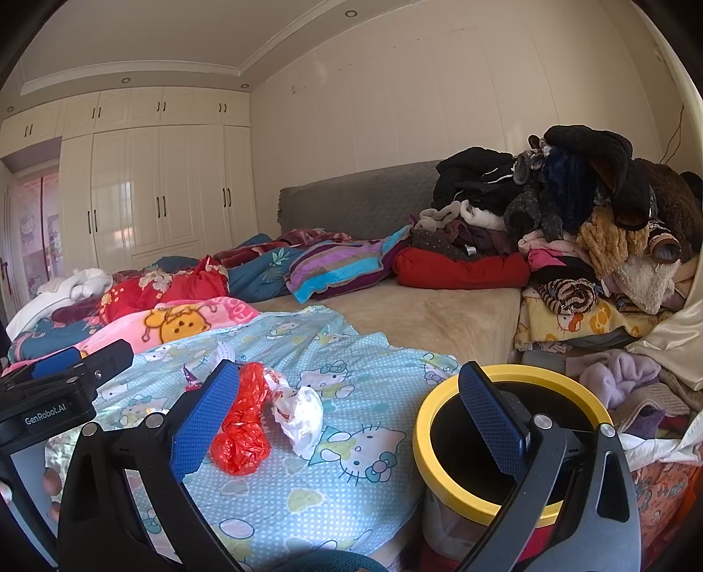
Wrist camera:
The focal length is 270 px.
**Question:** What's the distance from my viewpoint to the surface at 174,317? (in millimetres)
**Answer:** 625 mm

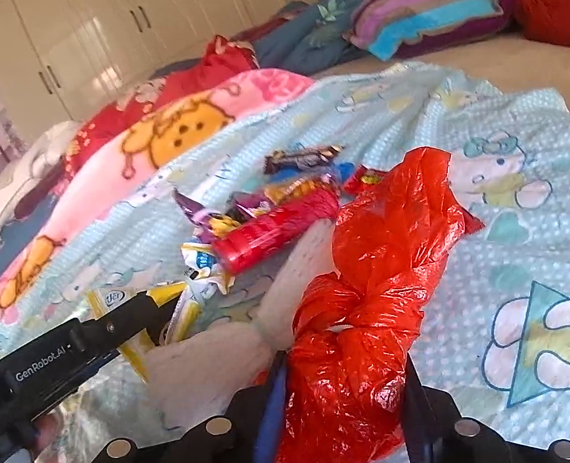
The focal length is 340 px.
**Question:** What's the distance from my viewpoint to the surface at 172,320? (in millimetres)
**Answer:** 186 mm

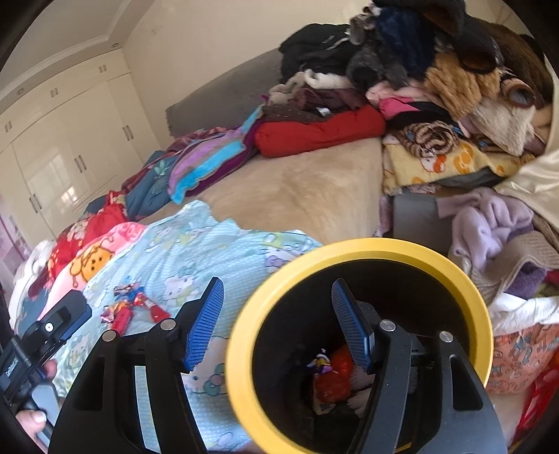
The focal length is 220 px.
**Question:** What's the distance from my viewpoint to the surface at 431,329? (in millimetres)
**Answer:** 197 mm

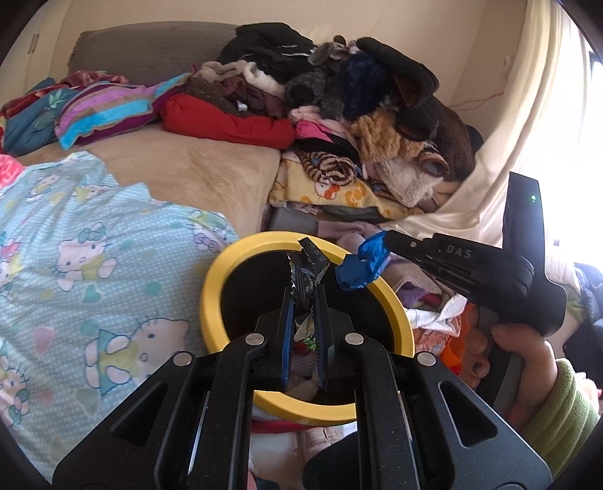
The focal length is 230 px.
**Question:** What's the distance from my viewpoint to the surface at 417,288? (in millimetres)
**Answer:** 546 mm

